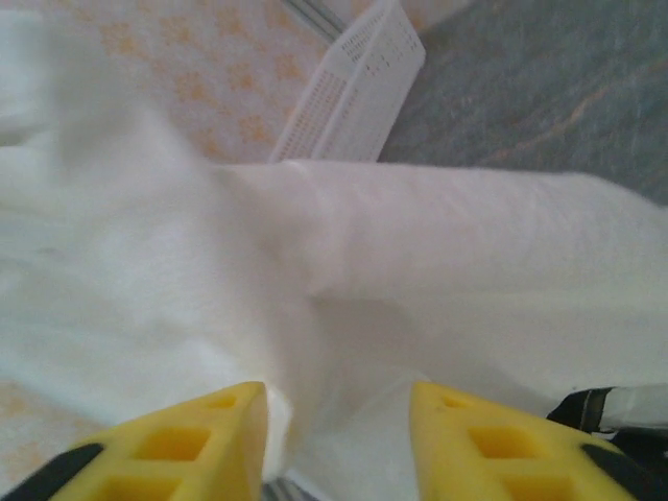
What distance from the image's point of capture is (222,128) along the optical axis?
2.386ft

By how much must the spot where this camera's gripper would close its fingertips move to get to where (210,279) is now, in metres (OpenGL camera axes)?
(-0.034, 0.027, -0.014)

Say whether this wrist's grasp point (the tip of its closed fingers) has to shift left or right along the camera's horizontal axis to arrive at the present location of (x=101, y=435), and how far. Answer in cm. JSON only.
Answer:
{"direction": "left", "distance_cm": 4.0}

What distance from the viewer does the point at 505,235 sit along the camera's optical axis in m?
0.130

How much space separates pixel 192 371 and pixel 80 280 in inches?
1.66

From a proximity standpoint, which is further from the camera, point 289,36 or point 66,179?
point 289,36

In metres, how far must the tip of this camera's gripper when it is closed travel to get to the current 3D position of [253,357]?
0.029

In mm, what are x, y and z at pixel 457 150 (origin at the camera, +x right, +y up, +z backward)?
(137, 110, -467)

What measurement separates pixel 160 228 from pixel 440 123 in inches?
18.79

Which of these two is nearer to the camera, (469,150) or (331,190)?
(331,190)

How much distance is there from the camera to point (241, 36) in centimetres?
73.4

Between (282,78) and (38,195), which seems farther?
(282,78)

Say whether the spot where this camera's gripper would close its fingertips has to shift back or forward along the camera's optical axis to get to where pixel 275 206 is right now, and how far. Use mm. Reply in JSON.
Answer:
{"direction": "forward", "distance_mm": 26}

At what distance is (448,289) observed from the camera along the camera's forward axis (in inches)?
5.32

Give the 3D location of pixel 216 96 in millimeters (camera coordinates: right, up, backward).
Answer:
(-215, 266, -719)

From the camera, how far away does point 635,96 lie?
1.020 feet

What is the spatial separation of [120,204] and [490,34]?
557mm

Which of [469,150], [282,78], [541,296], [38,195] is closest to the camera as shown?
[38,195]

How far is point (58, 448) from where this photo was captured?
2.070 ft

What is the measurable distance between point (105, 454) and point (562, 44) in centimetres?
49.3

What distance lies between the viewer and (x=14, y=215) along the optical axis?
0.113 metres

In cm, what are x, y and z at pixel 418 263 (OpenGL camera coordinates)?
(2.5, -0.5, -12.6)

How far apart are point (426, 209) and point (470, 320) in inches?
1.88

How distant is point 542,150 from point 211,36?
604 millimetres

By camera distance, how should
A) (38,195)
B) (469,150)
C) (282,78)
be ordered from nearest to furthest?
1. (38,195)
2. (469,150)
3. (282,78)

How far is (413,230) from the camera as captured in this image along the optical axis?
0.125m

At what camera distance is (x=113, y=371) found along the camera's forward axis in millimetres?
126
